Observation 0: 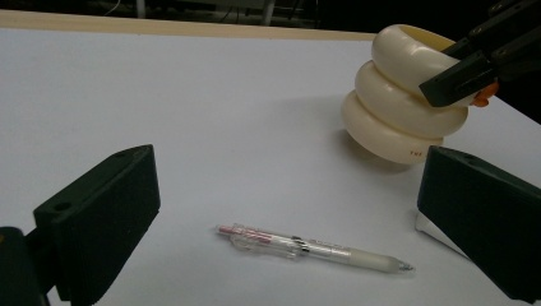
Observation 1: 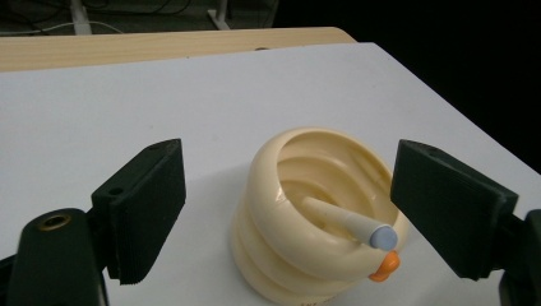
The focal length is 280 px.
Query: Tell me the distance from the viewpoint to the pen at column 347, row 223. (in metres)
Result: about 0.14 meters
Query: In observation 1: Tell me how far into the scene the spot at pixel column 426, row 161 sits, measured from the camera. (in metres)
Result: about 0.09 meters
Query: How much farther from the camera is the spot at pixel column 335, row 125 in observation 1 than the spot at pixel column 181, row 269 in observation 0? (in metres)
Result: 0.19 meters
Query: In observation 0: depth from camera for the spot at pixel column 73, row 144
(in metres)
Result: about 0.22 meters
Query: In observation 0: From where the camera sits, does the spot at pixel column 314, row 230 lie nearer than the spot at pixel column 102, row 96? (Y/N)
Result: Y
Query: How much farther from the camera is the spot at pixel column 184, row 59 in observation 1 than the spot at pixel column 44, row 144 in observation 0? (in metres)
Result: 0.15 meters
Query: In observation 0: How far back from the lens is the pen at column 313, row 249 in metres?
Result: about 0.20 meters
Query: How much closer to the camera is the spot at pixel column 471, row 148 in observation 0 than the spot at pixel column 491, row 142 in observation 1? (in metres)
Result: 0.07 meters
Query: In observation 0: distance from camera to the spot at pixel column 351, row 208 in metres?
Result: about 0.24 meters
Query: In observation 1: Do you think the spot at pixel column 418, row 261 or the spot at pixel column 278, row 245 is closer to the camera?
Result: the spot at pixel column 278, row 245
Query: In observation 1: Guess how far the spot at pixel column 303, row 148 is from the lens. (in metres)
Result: about 0.20 meters
